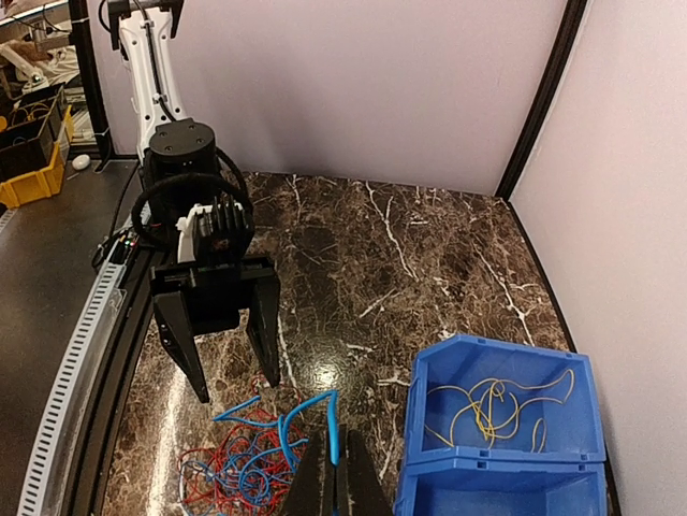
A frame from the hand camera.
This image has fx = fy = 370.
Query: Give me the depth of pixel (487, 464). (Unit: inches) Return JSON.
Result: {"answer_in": 12.3}
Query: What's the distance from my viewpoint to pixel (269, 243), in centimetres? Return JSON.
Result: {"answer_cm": 64.6}
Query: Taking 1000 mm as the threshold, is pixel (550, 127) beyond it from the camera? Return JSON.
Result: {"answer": false}
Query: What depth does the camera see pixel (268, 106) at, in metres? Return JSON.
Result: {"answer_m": 0.733}
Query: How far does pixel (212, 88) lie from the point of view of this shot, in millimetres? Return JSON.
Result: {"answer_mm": 694}
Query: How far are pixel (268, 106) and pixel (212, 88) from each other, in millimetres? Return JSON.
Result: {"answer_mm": 130}
